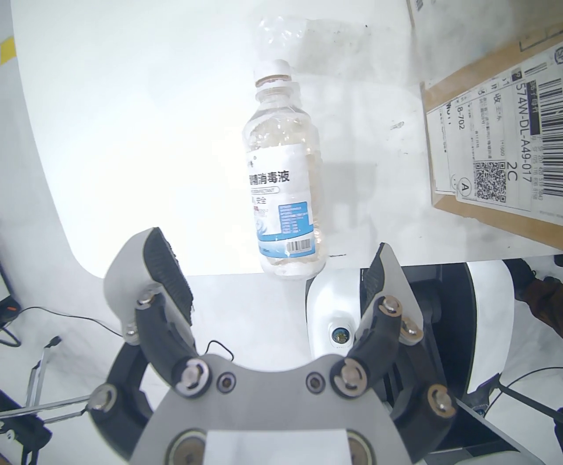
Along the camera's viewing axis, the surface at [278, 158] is 16 cm out.
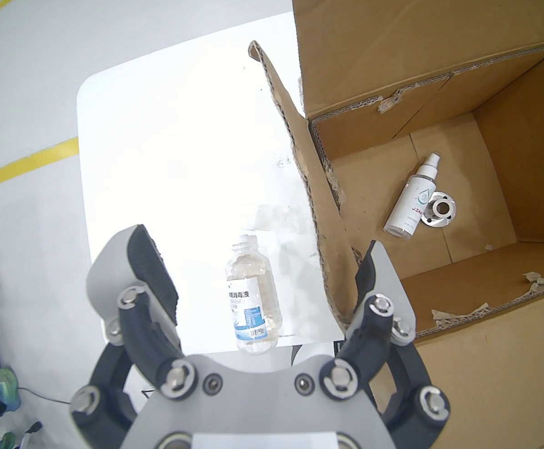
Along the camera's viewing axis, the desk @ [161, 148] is 40 cm out.
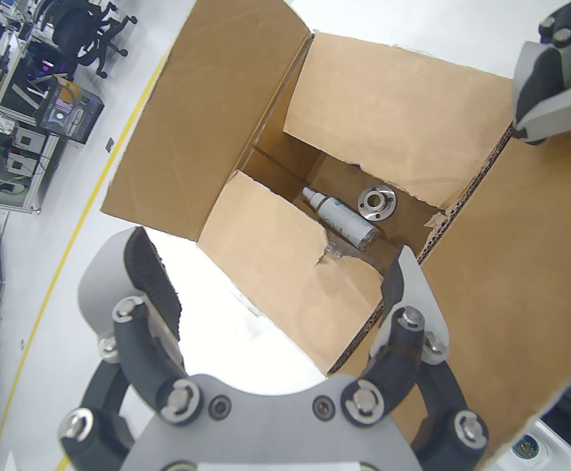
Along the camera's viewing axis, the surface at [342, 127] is 26 cm out.
